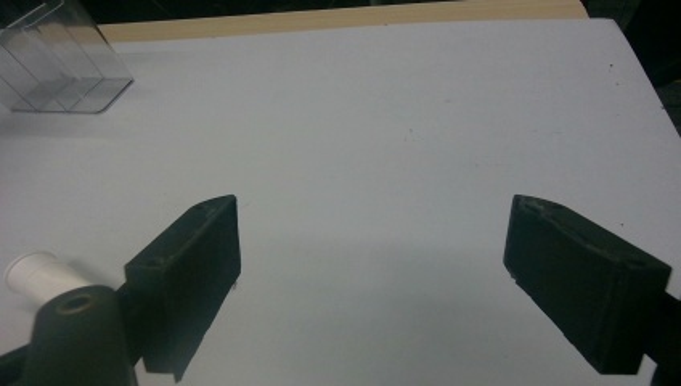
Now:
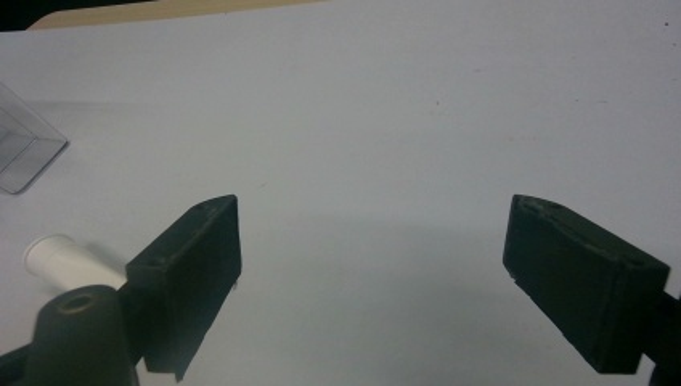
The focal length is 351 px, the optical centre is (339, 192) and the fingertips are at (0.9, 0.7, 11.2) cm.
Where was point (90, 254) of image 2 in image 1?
[73, 271]
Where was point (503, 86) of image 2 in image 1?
[471, 115]
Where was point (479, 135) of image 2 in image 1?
[450, 160]
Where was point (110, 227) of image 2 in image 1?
[93, 244]
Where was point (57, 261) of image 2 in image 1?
[39, 278]
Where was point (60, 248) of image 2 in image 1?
[42, 265]
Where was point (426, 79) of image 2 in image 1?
[402, 106]
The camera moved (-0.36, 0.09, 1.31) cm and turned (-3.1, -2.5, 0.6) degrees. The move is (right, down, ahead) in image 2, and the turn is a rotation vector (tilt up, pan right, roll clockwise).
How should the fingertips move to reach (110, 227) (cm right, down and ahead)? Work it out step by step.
Match in image 1: (93, 244)
Lens distortion: small
With the camera's turn undone = (93, 244) rotated by (3.1, 2.5, -0.6) degrees = (117, 226)
Shift in x = 117 - 110 = 7 px, too small to triangulate
Estimated depth ≈ 23.1 cm
Right of the camera ≈ -15.3 cm
Down from the camera ≈ 2.3 cm
Offset = (right, down, depth) - fingertips = (-15.3, 2.3, 23.1) - (0.9, 0.7, 11.2) = (-16.2, 1.6, 11.9) cm
If I closed now, would that point be between the fingertips? no
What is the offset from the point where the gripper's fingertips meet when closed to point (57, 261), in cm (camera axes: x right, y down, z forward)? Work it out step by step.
Match in image 1: (39, 278)
Lens distortion: small
With the camera's turn undone = (39, 278) rotated by (3.1, 2.5, -0.6) degrees = (69, 258)
Shift in x = 69 - 57 = 12 px
Pixels from centre = 69 - 339 = -270 px
Depth = (focal length · move right - pixels from centre · move ahead) / shift = (351 · (-0.36) - (-270) · 1.31) / 12 = (-126.36 - (-353.7)) / 12 = 227.34 / 12 = 18.9 cm
Right of the camera ≈ -15.4 cm
Down from the camera ≈ 3.8 cm
Offset = (right, down, depth) - fingertips = (-15.4, 3.8, 18.9) - (0.9, 0.7, 11.2) = (-16.3, 3.1, 7.7) cm
If I closed now, would that point be between the fingertips? no
